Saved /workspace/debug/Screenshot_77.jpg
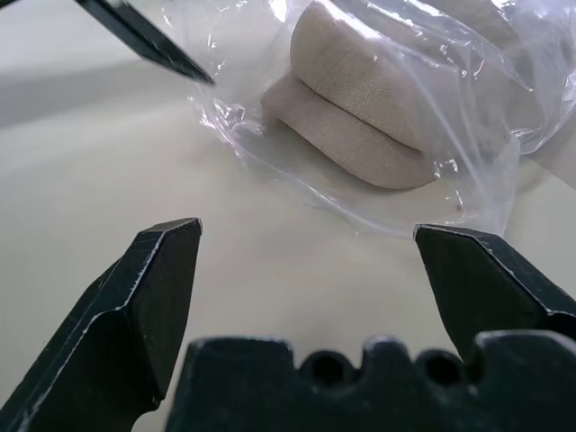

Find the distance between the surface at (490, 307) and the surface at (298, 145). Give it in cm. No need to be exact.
16

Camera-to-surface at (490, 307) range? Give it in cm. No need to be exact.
7

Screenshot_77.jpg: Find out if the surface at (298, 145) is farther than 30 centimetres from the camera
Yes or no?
No.

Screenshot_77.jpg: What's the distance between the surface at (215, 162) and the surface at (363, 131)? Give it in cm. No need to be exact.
9

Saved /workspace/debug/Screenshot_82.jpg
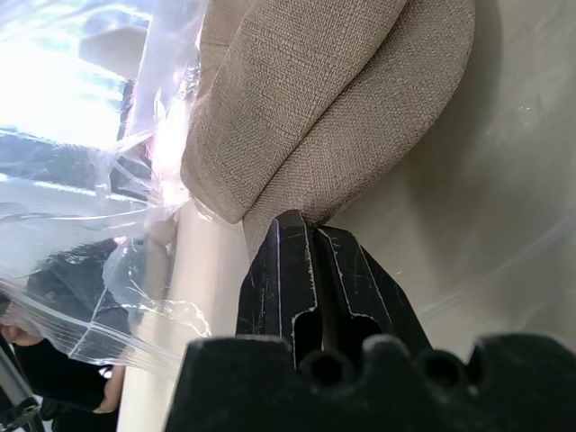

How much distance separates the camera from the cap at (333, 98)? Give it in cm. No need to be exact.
10

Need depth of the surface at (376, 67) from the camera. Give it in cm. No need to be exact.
9

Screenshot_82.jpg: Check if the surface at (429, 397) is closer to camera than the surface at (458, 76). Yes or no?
Yes.

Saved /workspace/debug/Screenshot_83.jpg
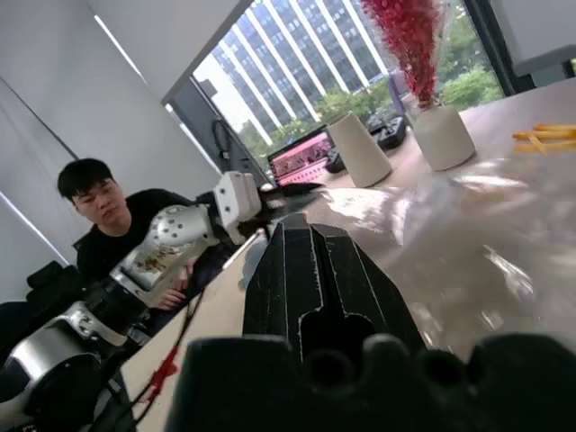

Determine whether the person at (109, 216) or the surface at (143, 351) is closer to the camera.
surface at (143, 351)

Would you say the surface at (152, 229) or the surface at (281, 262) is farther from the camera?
surface at (152, 229)

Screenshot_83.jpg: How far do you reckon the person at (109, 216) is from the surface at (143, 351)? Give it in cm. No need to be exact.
54

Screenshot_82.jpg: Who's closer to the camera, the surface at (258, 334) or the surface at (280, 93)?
surface at (258, 334)

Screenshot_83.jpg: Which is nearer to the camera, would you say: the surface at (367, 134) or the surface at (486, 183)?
surface at (486, 183)

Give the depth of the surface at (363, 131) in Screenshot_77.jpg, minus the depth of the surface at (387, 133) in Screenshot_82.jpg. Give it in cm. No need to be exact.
11

